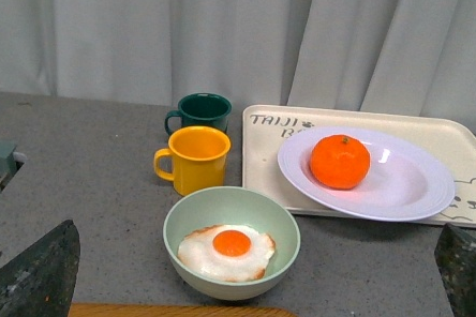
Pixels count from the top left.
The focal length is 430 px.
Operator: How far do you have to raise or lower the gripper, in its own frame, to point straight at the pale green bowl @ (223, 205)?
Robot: Down by 21.7 cm.
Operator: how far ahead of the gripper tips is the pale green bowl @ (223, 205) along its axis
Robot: About 30.8 cm.
